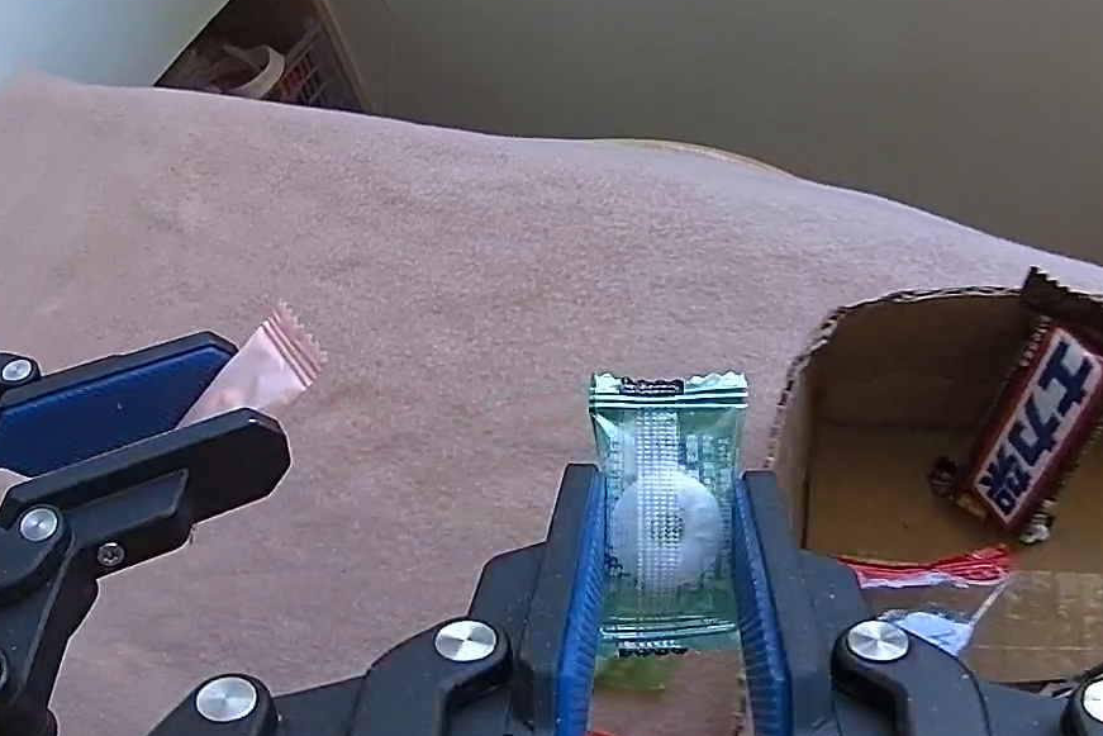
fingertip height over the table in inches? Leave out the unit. 3.6
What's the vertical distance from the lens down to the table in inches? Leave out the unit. 8.6
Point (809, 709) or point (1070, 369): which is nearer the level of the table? point (1070, 369)
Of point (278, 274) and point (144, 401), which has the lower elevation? point (278, 274)
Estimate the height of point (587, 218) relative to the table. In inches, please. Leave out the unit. 0.0
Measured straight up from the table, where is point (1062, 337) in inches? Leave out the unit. 2.6
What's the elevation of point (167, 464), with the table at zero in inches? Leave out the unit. 4.8
